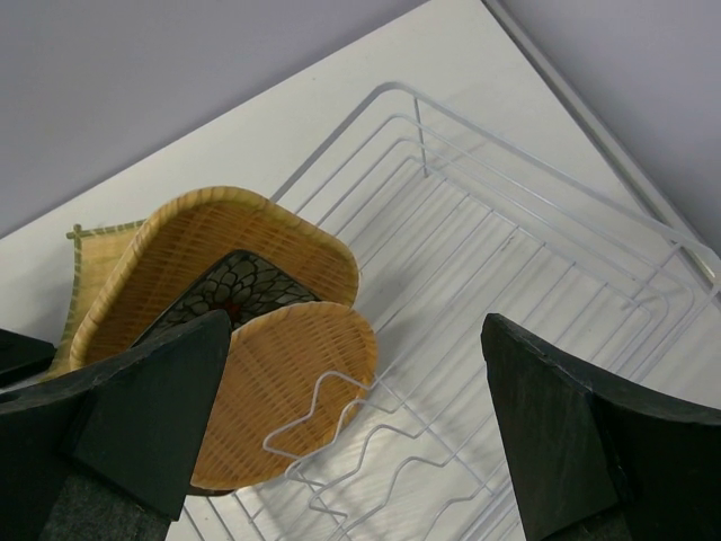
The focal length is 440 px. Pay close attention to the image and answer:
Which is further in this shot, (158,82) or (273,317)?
(158,82)

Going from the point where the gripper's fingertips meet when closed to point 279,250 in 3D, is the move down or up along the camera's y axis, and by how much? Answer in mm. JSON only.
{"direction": "up", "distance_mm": 32}

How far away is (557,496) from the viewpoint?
0.089m

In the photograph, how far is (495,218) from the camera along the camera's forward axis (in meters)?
0.439

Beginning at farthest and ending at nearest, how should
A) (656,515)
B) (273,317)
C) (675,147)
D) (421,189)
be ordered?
(421,189) > (675,147) > (273,317) > (656,515)

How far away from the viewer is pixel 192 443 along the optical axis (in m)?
0.121

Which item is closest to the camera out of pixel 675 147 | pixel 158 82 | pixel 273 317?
pixel 273 317

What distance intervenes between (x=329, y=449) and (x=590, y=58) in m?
0.464

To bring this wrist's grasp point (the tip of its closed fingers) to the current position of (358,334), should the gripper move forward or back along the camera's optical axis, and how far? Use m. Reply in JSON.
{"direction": "forward", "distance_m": 0.205}

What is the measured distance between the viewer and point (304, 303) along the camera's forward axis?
1.003 ft

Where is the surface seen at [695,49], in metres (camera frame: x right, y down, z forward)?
(0.238, -0.160, 0.319)

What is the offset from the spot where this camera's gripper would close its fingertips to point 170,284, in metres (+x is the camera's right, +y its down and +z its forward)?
(-0.134, -0.007, 0.160)

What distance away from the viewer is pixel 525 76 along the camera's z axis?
1.596ft

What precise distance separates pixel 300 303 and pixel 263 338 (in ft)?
0.112

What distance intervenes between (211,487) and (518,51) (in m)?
0.532

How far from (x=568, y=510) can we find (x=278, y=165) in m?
0.523

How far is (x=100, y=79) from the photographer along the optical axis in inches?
20.94

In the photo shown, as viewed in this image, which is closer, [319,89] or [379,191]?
[379,191]

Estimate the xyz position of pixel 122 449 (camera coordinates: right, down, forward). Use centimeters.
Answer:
(-5.0, 3.6, 8.8)

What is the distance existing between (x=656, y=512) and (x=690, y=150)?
408 mm

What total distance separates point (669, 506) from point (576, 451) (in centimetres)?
2.2

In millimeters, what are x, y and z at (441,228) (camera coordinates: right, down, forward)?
(73, -41, 454)

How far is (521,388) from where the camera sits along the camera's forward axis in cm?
11.0

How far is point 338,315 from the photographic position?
329 millimetres

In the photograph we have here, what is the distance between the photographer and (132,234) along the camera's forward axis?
1.919ft

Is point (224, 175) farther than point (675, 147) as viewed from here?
Yes

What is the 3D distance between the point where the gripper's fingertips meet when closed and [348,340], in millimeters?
209
